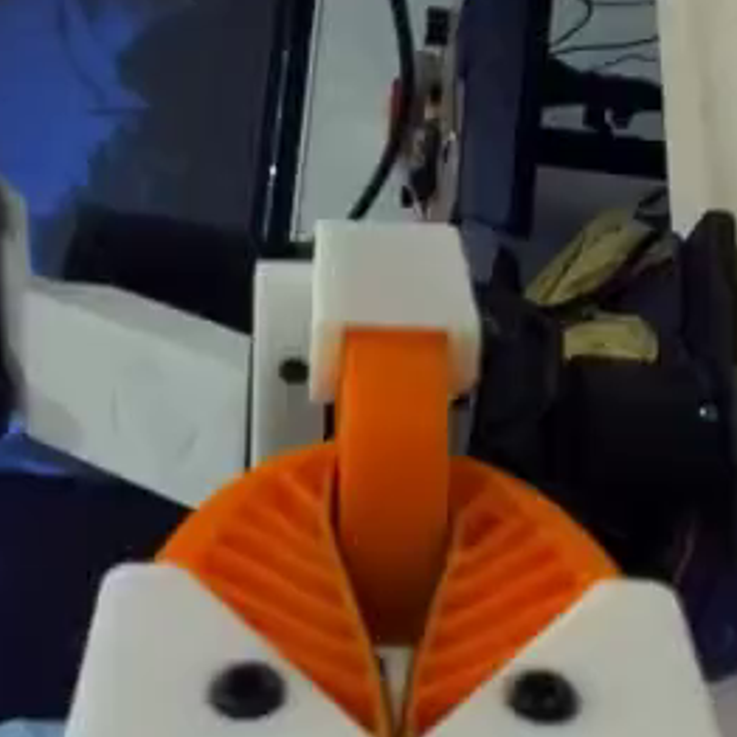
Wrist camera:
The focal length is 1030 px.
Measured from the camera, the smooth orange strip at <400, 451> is 0.176 m away.
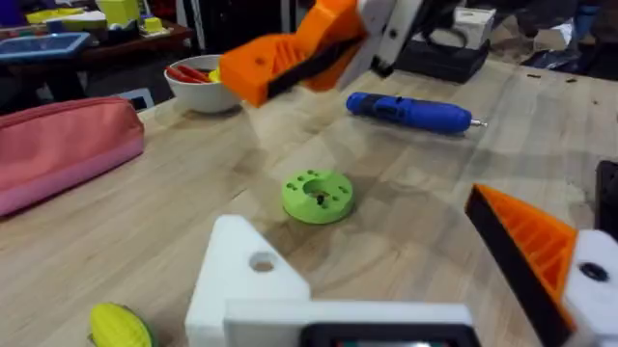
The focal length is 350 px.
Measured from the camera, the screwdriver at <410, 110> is 0.573 m away.
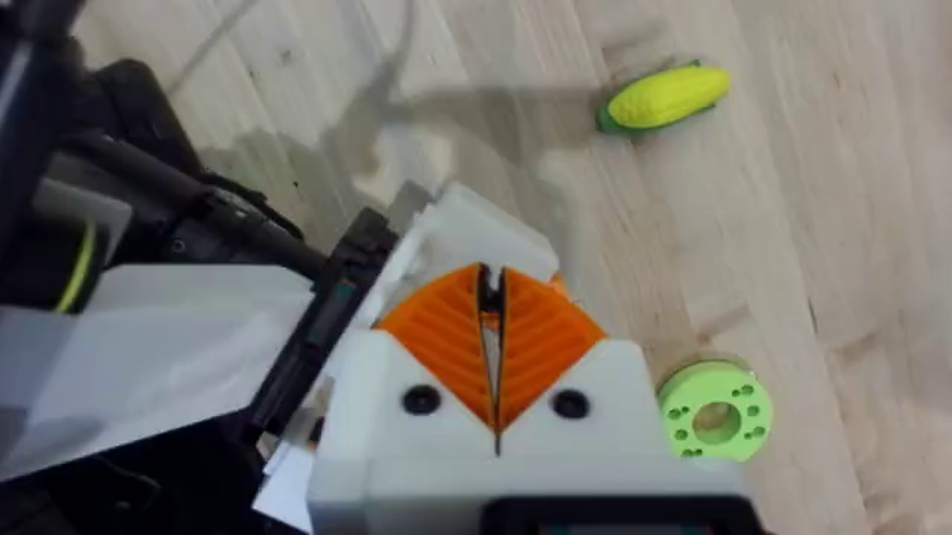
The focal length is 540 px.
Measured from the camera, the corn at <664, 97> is 0.352 m away.
